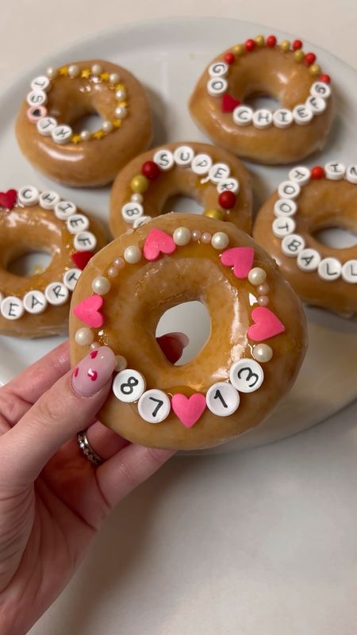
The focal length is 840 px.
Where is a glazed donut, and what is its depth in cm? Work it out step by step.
Location: (228, 351)
Opposite edges: (136, 228), (241, 432)
Size in the image = √((241 - 136)² + (432 - 228)²) = 229 px
True size ≈ 8.8 cm
Depth = focal length · true size / size in the image = 840 · 8.8 / 229 = 32.3 cm
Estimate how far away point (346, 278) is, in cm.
40.8
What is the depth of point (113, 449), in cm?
40.0
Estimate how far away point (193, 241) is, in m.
0.330
